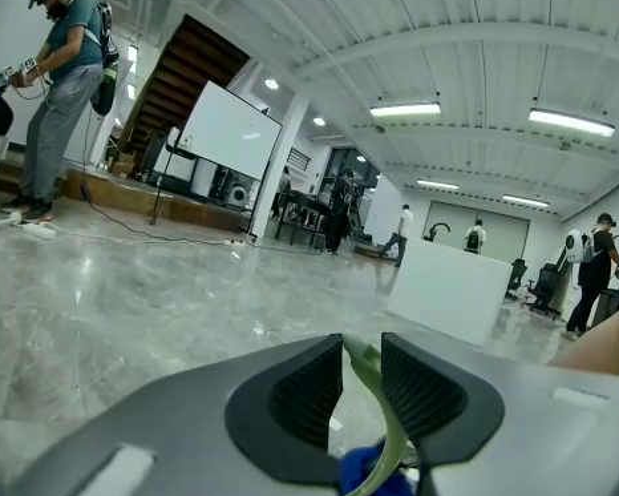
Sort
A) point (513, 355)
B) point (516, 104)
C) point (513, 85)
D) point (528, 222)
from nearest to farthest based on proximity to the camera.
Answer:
point (513, 355) < point (513, 85) < point (516, 104) < point (528, 222)

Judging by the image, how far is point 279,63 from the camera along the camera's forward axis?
8.078 feet

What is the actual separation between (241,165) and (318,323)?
2.290 m

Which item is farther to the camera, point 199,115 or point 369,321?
point 199,115

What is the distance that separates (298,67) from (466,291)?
379.7cm

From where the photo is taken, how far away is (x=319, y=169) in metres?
5.876

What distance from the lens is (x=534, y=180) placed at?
247.1 centimetres

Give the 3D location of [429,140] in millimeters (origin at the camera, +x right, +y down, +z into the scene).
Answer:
(2333, -2221, 3243)

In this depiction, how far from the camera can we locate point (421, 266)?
1174mm

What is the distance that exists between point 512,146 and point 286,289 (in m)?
4.239

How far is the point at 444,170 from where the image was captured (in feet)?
13.507

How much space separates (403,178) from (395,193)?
1.734ft

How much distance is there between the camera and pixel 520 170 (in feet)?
8.309

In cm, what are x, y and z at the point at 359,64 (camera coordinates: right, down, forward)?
(55.5, -260.6, 216.4)

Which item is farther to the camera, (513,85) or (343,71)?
(343,71)

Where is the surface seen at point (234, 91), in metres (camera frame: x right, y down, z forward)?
(-1.391, -2.576, 2.877)

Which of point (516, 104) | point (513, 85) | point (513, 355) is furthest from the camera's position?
point (516, 104)

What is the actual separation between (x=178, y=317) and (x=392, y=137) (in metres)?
4.441

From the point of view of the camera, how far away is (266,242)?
2863mm

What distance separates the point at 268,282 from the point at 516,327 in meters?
2.400

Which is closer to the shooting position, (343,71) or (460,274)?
(460,274)

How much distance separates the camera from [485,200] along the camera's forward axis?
401.7 cm

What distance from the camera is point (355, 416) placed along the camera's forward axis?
1.417 feet
